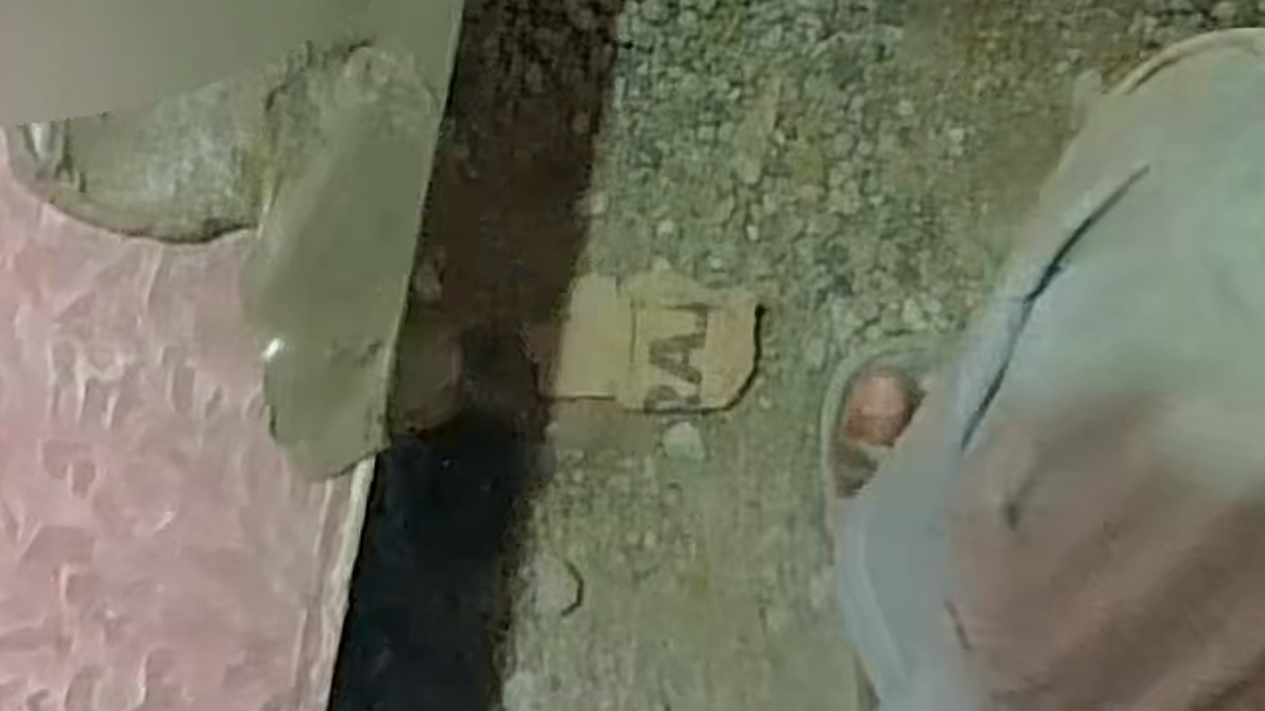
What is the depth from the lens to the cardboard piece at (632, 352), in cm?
58.5
